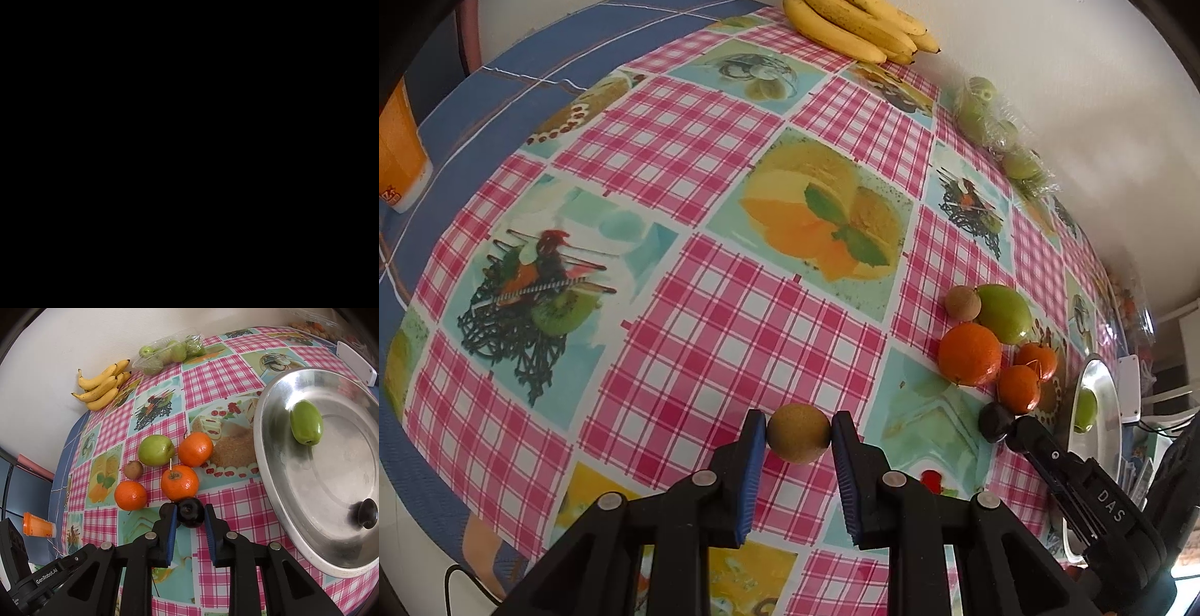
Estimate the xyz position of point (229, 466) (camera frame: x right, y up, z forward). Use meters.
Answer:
(0.041, 0.005, 0.144)

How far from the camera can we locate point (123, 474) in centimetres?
21.4

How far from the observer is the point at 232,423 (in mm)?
161

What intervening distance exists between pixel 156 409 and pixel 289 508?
0.244 meters

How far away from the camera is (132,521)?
0.173m

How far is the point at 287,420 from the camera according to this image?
12.5 cm

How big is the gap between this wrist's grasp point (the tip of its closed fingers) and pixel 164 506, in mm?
26

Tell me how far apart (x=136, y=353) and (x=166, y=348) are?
0.193 m

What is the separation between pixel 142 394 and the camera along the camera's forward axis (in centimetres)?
28.3

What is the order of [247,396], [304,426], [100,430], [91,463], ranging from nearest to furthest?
[304,426] → [247,396] → [91,463] → [100,430]

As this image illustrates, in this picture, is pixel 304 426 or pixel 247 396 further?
pixel 247 396

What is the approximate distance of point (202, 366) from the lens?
232 millimetres

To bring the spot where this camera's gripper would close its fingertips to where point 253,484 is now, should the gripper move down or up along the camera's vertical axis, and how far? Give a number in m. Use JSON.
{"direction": "up", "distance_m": 0.023}

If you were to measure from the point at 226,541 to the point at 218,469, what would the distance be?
0.087 meters

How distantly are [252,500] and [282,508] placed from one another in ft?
0.137

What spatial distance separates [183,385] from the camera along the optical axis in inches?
9.14

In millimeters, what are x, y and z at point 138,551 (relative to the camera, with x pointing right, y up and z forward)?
(-26, -41, 63)

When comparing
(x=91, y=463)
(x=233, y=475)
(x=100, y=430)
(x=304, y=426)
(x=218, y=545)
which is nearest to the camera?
(x=218, y=545)

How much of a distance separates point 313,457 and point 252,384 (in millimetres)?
133

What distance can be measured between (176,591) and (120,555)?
0.325 feet

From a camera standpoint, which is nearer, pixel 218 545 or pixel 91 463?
pixel 218 545

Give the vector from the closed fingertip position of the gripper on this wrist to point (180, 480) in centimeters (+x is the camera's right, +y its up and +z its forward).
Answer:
(-0.8, 2.8, -0.1)

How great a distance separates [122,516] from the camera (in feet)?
0.602

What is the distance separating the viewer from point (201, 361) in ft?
0.783

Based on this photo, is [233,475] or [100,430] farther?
[100,430]

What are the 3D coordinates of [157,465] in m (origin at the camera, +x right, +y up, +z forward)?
(-0.036, 0.006, 0.166)

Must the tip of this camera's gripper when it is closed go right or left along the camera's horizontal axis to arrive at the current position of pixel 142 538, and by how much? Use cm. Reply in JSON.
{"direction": "left", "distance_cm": 2.7}
